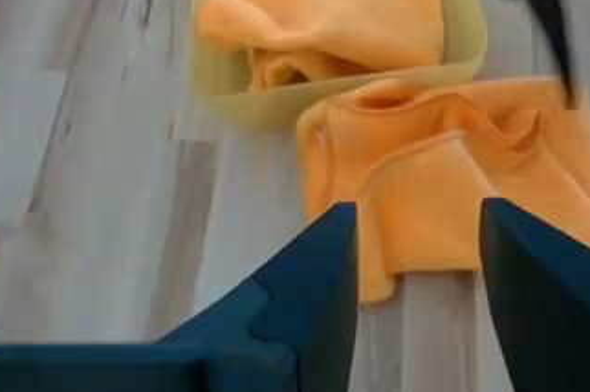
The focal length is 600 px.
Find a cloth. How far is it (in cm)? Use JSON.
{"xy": [411, 152], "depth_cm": 33.8}
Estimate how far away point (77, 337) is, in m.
0.37
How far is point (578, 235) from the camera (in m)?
0.35
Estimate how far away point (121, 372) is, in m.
0.04
